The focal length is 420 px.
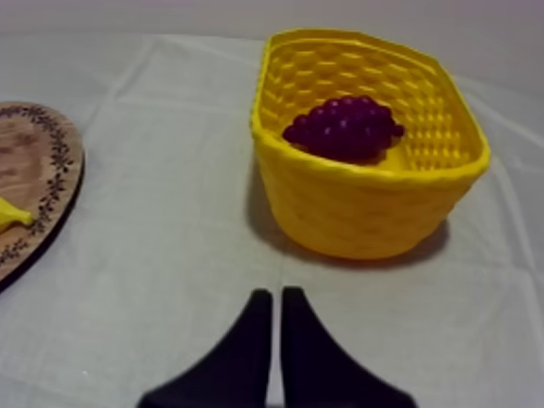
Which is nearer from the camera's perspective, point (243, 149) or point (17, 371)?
point (17, 371)

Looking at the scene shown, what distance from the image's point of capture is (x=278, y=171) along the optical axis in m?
0.27

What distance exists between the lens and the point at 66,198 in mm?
336

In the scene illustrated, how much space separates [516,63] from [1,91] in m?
0.77

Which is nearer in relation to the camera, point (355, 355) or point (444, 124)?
point (355, 355)

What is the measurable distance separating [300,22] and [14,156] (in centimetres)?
43.0

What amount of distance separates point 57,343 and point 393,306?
0.25m

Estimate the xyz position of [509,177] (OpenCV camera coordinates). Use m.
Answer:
(0.270, -0.031, 0.426)

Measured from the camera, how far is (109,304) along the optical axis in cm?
28.2

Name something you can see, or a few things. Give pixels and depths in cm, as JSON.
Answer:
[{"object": "round wooden board", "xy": [20, 157], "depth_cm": 38.1}, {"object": "yellow basket", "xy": [362, 206], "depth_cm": 26.8}]

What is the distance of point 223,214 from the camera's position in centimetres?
35.4

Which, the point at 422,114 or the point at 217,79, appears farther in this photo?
the point at 217,79

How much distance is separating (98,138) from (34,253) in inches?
6.04

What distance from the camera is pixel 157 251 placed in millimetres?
320

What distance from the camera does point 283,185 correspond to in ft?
0.92

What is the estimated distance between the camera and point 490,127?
496 millimetres

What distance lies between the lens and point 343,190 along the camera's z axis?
10.18 inches

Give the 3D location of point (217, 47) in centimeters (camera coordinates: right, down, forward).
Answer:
(-8.0, -22.5, 57.6)
